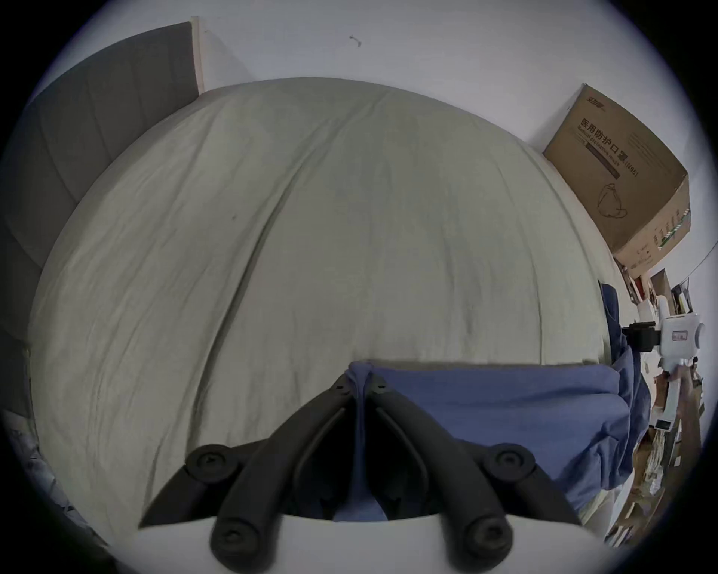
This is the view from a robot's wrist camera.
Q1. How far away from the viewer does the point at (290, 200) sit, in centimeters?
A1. 17.2 centimeters

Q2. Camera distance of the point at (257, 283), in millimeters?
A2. 134 millimeters

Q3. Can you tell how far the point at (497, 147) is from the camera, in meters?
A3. 0.375 meters

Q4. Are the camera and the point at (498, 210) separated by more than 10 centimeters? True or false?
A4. true

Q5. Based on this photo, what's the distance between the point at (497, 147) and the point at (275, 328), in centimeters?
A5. 59.4 centimeters

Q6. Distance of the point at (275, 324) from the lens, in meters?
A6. 0.125 meters

